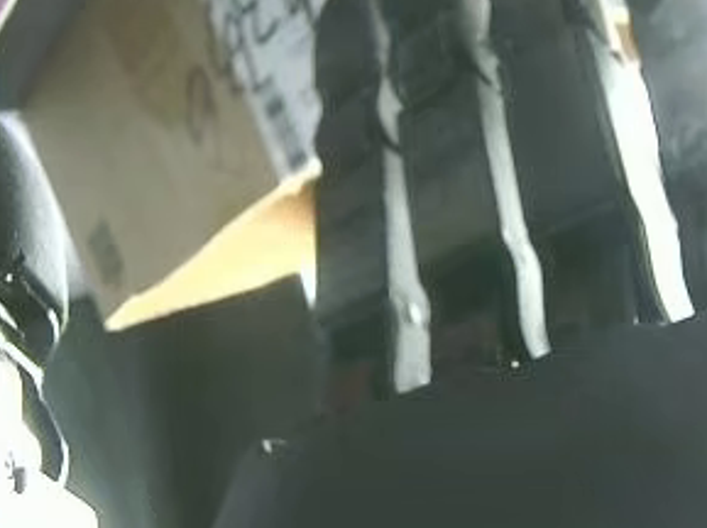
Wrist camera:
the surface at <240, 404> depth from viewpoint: 84.7 cm
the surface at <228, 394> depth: 85.0 cm
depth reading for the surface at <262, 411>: 84.2 cm
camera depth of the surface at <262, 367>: 85.1 cm
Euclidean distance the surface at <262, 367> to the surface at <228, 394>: 4.3 cm
